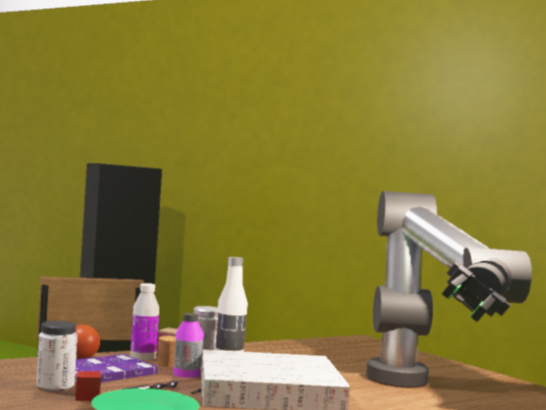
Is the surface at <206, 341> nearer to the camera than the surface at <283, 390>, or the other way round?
It's the surface at <283, 390>.
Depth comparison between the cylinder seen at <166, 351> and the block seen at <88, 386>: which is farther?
It's the cylinder.
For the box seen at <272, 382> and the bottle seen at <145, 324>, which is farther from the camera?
Looks like the bottle.
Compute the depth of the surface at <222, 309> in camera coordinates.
Maybe 1.49 meters.
